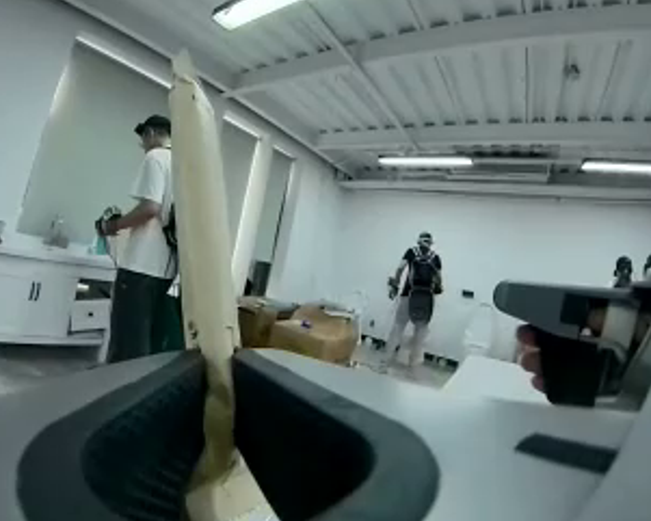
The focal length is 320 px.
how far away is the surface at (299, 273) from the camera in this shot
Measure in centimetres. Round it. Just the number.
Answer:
511
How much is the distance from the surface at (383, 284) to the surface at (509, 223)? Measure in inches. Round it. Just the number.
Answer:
81
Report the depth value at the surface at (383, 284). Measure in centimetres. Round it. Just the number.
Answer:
547
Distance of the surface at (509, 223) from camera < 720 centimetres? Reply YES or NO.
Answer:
YES
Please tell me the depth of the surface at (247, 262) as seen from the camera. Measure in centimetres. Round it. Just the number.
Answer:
405
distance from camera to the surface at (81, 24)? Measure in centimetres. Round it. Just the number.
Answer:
164
